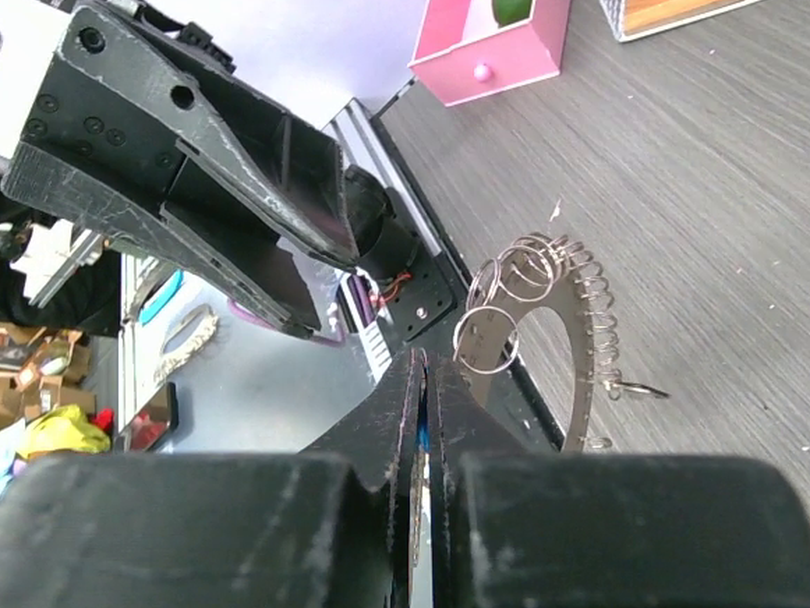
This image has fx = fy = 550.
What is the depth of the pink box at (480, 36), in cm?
60.6
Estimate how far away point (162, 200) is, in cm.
21.0
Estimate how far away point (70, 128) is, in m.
0.195
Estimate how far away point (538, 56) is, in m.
0.545
